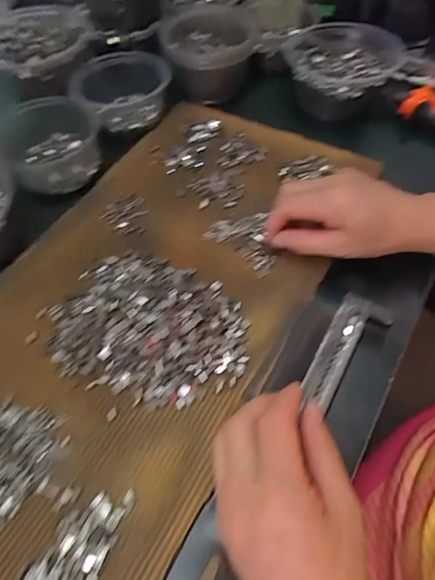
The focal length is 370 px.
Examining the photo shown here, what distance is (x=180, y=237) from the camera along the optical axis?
0.363 metres

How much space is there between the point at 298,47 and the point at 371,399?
43.4cm

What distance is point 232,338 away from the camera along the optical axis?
11.80 inches

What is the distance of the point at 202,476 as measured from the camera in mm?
249

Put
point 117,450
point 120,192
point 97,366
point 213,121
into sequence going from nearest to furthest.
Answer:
1. point 117,450
2. point 97,366
3. point 120,192
4. point 213,121

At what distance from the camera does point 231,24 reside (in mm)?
462

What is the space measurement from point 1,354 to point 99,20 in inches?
17.73

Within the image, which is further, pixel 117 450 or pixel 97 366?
pixel 97 366

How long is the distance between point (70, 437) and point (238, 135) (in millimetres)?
357

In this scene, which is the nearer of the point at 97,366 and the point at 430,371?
the point at 97,366

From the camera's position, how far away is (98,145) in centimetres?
42.0

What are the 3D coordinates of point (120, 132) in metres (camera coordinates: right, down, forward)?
(-0.114, -0.187, 0.436)

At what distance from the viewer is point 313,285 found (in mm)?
330

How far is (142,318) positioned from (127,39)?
0.396 m

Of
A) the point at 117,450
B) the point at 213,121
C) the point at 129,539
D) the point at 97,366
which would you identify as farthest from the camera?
the point at 213,121

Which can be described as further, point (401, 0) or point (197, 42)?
point (401, 0)

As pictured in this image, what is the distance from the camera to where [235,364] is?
0.945 ft

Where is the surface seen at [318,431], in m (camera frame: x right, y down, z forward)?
(0.061, 0.086, 0.224)

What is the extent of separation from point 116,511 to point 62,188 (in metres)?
0.316

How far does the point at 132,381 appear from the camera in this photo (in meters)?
0.282

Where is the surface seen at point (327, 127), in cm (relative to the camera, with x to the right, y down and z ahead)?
(14.3, -21.1, 47.8)

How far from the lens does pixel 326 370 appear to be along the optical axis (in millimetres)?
267

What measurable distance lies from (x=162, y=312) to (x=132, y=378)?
5.5cm
